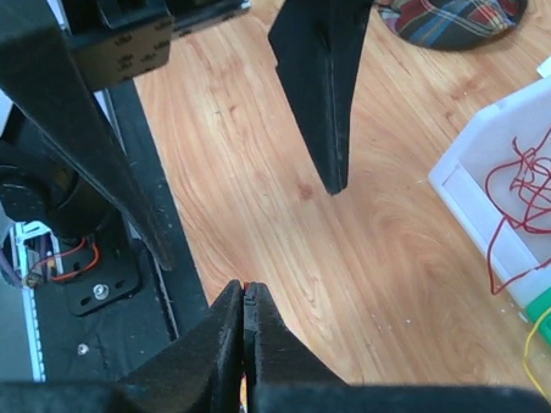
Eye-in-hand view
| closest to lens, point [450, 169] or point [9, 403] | point [9, 403] |
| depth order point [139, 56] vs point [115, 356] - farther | point [115, 356] |
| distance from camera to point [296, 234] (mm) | 446 |
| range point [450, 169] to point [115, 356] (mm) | 308 |
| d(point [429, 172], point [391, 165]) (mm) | 54 |
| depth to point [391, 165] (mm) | 454 |
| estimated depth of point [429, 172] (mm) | 404 |
